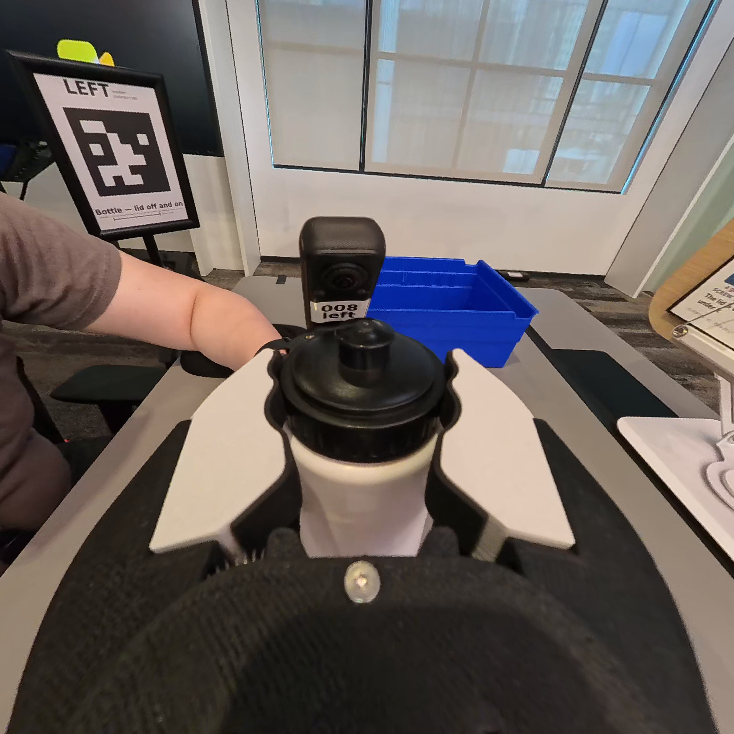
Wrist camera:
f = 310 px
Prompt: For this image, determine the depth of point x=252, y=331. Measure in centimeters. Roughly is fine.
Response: 38 cm

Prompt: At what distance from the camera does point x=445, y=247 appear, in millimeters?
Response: 2849 mm

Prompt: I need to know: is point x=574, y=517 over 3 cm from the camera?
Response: yes

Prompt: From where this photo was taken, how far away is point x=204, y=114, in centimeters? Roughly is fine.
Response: 109 cm

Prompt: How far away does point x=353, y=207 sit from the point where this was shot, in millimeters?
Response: 2622 mm

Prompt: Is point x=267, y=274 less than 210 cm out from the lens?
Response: no

